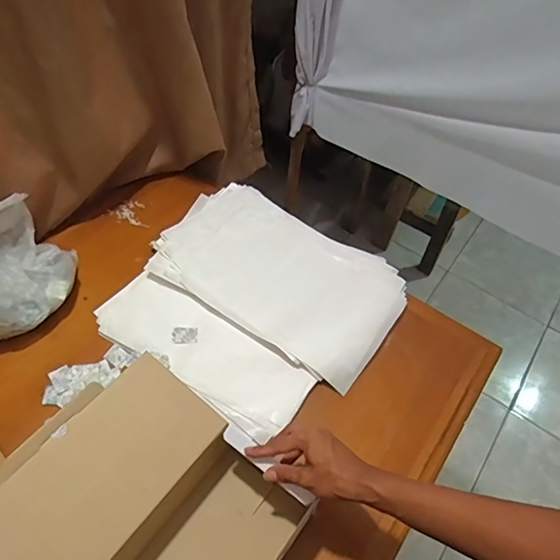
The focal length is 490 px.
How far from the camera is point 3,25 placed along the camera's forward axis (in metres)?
0.638

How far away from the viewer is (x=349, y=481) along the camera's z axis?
53.4cm

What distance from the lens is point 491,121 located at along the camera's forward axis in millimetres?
952

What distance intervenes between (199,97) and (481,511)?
0.747 m

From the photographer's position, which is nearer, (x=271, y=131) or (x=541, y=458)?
(x=541, y=458)

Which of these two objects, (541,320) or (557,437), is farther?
(541,320)

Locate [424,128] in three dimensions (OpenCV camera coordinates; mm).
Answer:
(306, -322, 1044)

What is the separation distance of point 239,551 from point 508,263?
168.5 centimetres

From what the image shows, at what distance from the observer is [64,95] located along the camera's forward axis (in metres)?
0.771

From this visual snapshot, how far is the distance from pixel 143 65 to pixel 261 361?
0.534 m

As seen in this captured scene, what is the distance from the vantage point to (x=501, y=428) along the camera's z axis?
1567 millimetres

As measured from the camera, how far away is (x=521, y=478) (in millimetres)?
1459

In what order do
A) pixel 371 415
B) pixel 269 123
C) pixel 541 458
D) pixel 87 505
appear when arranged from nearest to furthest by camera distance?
1. pixel 87 505
2. pixel 371 415
3. pixel 541 458
4. pixel 269 123

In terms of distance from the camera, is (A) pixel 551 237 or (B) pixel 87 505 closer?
(B) pixel 87 505

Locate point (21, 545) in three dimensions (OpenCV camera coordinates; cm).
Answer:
(-27.7, 28.5, 52.8)

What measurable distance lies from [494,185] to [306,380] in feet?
2.002

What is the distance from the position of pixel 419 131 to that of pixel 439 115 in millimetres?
62

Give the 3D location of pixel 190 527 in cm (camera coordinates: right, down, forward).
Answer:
(-11.9, 32.9, 65.5)

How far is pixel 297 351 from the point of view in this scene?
31.12 inches

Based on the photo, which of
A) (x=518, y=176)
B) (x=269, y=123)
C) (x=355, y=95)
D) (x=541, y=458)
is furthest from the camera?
(x=269, y=123)

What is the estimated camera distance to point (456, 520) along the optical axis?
473 mm

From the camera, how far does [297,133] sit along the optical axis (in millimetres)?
1223

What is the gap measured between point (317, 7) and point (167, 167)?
442 mm
